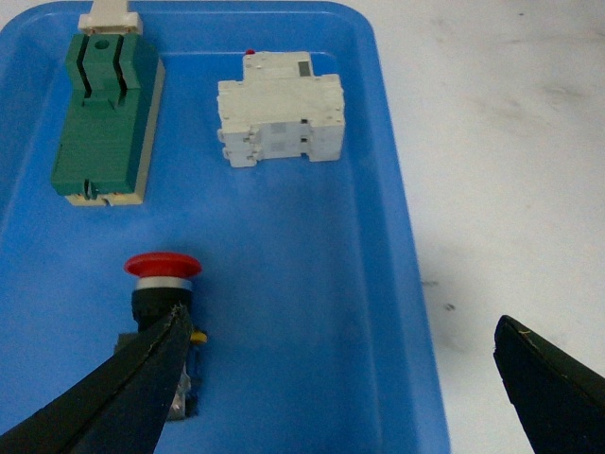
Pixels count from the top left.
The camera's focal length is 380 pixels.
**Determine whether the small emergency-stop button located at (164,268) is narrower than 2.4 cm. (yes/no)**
yes

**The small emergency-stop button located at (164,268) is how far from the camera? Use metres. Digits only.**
0.184

